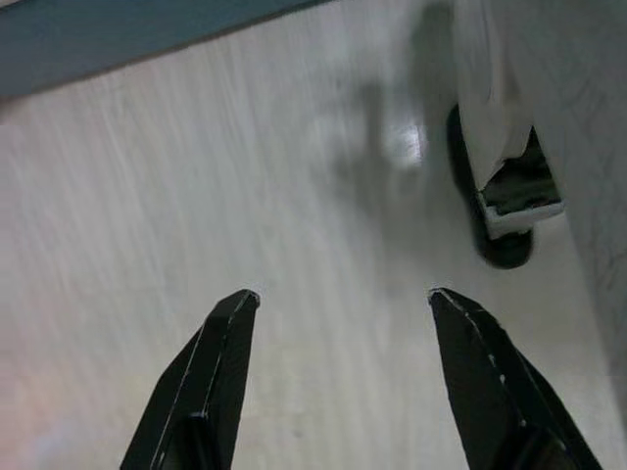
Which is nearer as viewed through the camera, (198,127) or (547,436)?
(547,436)

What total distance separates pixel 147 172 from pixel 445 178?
1.259 feet

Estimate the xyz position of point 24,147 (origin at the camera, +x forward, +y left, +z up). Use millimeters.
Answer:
(571, 422, 123)

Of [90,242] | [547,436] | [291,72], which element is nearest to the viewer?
[547,436]

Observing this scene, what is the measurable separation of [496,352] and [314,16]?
463 mm

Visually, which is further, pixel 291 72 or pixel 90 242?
pixel 90 242

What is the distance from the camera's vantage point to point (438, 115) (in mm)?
454

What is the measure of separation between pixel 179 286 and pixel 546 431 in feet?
1.80

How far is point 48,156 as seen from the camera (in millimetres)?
566

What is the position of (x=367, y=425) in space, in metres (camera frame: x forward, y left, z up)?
(0.558, -0.071, -0.272)

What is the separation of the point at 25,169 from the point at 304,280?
1.448ft

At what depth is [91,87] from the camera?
1.725 ft

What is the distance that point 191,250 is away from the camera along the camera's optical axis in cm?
54.5

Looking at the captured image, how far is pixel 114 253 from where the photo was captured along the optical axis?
58.2 cm

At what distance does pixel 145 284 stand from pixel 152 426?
559mm

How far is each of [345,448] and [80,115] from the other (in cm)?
59.8

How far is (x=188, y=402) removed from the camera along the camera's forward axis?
0.227 ft

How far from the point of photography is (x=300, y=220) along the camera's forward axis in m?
0.51

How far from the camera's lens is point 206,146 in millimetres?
507

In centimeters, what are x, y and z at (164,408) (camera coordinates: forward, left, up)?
(6.9, 2.7, -3.1)

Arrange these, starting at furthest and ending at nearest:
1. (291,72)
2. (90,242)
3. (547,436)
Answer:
(90,242)
(291,72)
(547,436)

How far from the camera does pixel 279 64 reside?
47.1cm
